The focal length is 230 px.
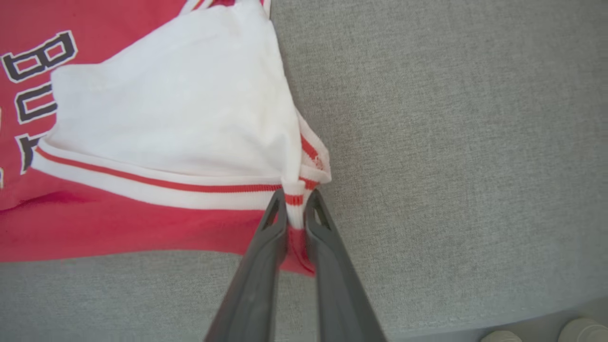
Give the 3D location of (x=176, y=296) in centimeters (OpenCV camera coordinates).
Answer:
(-8.2, 7.0, 14.8)

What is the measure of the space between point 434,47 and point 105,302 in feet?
0.876

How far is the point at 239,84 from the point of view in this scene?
132mm

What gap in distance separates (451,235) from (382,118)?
0.079 metres

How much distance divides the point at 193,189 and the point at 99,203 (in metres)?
0.067

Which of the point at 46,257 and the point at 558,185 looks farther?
the point at 46,257

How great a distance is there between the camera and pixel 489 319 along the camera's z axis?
0.451 feet

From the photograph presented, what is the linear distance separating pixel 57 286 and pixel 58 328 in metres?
0.032

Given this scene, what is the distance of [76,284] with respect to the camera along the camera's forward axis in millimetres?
152

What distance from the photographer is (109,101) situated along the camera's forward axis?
14.0 centimetres

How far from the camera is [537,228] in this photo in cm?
13.2

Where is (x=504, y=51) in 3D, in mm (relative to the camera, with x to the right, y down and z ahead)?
(119, -82, 134)

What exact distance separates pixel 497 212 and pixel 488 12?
0.400 ft

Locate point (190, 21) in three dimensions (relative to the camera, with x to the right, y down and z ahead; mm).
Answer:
(-68, -100, 136)

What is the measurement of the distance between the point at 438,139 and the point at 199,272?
16.5cm

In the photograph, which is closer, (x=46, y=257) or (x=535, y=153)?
(x=535, y=153)

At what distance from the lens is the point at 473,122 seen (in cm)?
13.3

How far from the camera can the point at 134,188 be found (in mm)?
138

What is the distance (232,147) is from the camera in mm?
129

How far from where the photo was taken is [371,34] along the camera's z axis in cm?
13.8
